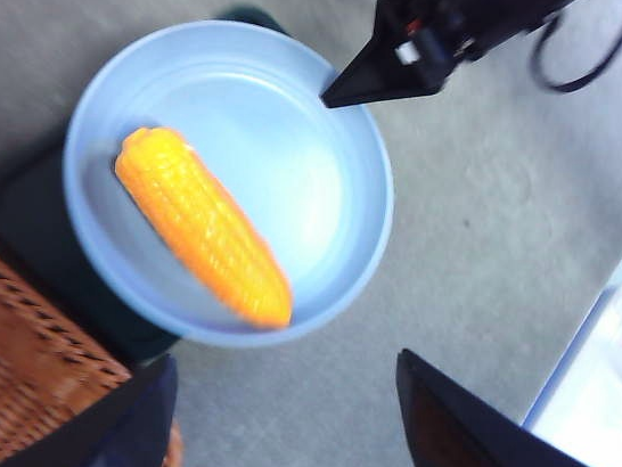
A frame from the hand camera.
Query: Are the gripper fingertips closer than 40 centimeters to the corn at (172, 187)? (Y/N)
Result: Y
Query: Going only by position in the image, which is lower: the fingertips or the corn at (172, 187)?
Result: the fingertips
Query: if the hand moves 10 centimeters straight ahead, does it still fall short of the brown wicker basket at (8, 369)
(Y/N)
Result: Y
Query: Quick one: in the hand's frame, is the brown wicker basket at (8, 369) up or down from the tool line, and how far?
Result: down 4.4 inches
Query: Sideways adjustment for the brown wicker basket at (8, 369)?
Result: left 6.7 inches
